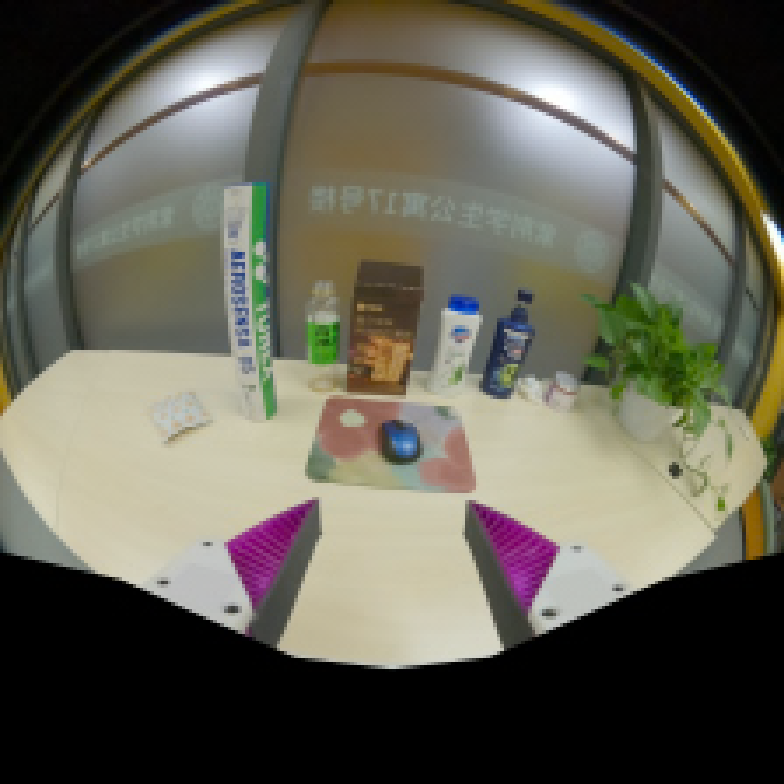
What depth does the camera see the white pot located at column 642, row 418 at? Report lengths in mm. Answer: 542 mm
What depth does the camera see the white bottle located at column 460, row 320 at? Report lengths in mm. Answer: 536 mm
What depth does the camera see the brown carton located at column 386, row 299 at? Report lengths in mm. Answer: 496 mm
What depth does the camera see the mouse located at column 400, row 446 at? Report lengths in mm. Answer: 453 mm
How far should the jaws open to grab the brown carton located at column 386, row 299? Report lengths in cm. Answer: 11.0 cm
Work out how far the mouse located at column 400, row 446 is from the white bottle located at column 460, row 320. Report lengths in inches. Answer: 9.9 in
